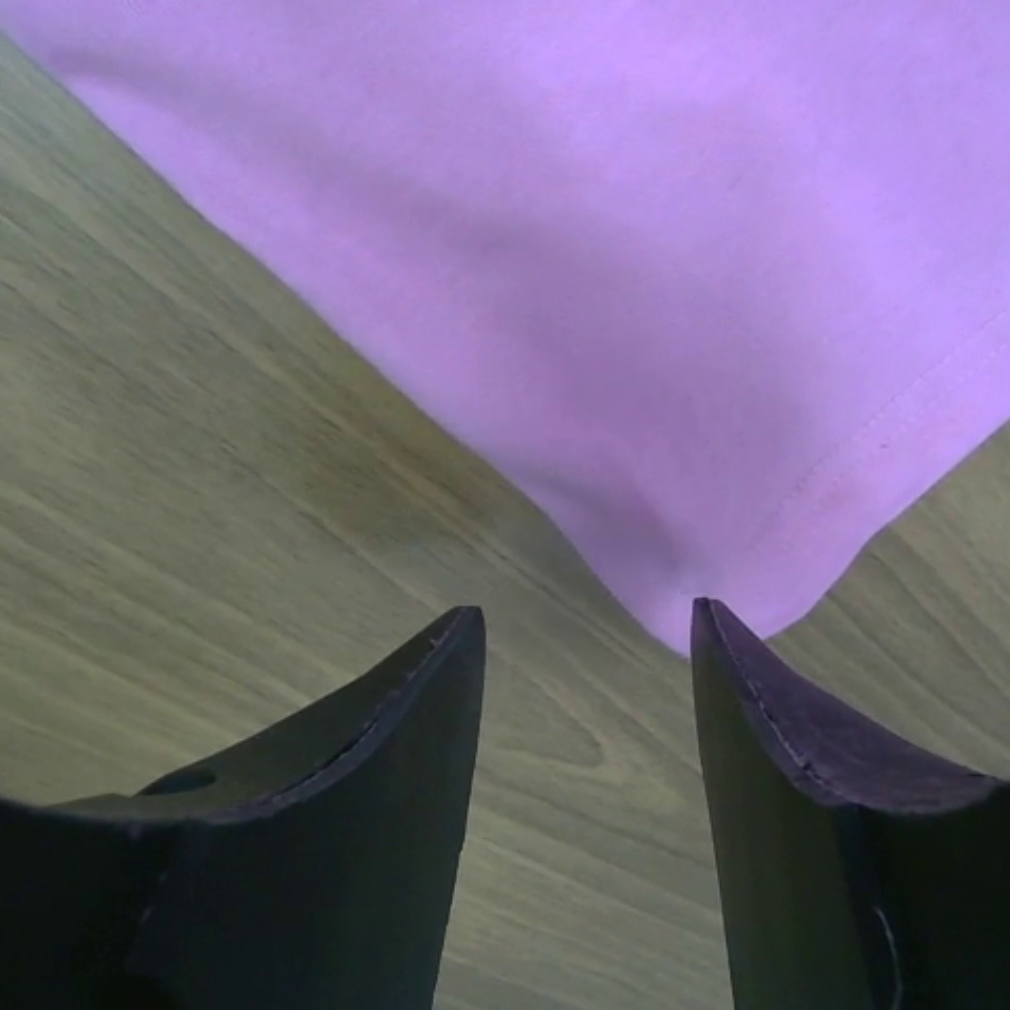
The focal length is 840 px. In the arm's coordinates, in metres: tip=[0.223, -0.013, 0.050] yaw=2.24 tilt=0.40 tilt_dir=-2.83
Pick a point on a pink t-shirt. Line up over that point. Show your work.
Pink t-shirt: at (720, 264)
Going straight down, the gripper lands at: (569, 540)
Gap right in the image ≈ 0.029 m
Gap up in the image ≈ 0.056 m
Image right, in the arm's axes = (cos(yaw), sin(yaw)) = (cos(2.24), sin(2.24)) = (-0.620, 0.784)
Image up, in the arm's axes = (-sin(yaw), cos(yaw)) = (-0.784, -0.620)
Move = gap right × image right + gap up × image up = 0.029 × (-0.620, 0.784) + 0.056 × (-0.784, -0.620) = (-0.062, -0.012) m
Goal = tip + move = (0.223, -0.013) + (-0.062, -0.012) = (0.161, -0.025) m
Distance to move = √((-0.062)² + (-0.012)²) = 0.063 m
Lined up before the move (within 0.02 m)? 0.063 ≥ 0.02, so no
